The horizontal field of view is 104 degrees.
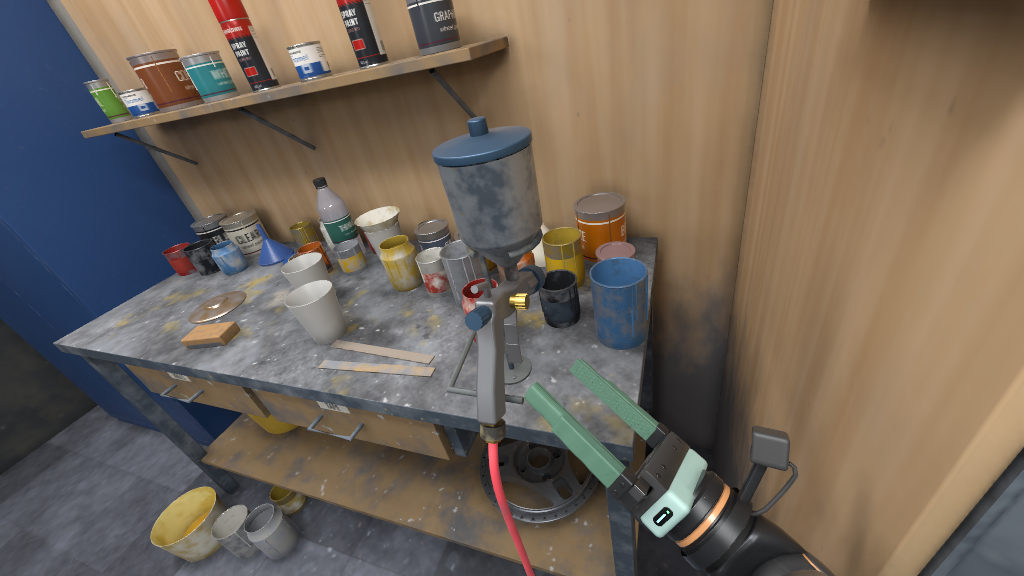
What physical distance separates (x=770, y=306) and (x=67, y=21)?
2.061 meters

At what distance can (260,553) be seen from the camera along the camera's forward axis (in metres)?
1.367

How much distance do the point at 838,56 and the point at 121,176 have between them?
6.422ft

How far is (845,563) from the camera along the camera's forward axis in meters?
0.327

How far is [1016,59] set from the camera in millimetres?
177

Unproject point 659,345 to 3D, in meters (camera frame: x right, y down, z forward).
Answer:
(0.435, 0.170, 1.182)

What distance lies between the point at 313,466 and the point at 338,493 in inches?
6.69

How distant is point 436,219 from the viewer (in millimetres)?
1076

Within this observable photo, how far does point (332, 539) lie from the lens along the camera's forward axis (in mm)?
1359

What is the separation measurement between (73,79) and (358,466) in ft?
5.038

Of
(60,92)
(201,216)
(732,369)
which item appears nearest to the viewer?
(732,369)

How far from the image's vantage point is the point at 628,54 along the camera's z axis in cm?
79.2

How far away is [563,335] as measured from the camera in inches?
29.67

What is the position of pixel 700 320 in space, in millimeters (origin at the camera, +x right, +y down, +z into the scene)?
(512, 88, 1087)

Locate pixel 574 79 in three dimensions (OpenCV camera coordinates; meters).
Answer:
(0.133, -0.442, 0.849)

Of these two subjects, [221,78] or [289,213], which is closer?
[221,78]

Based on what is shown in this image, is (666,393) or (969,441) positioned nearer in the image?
(969,441)

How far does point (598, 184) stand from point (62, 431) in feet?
9.891

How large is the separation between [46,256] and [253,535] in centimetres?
107.3

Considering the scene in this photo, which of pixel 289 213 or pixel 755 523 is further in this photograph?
pixel 289 213

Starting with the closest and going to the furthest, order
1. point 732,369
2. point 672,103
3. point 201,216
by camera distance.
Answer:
1. point 672,103
2. point 732,369
3. point 201,216

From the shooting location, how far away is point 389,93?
100.7cm

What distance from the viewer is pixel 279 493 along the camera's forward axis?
147.9 centimetres
